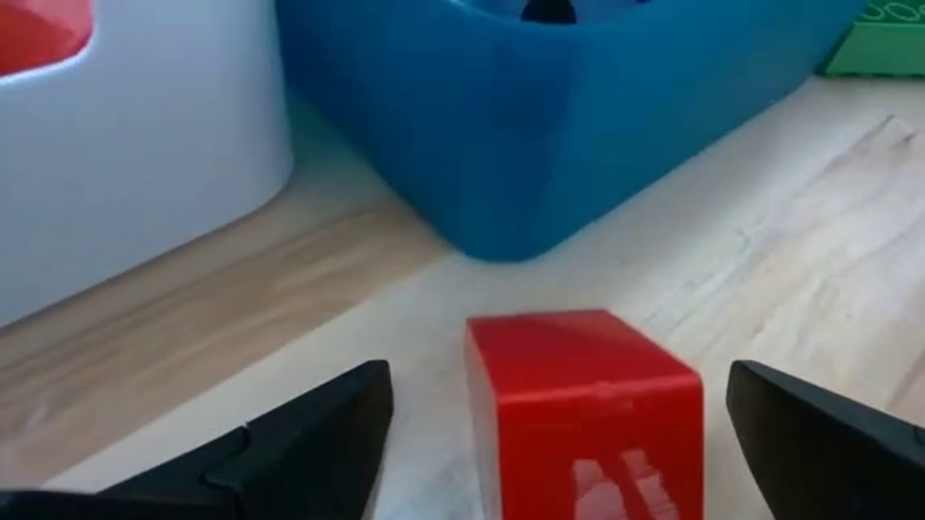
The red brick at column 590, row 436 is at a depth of 0.073 metres.
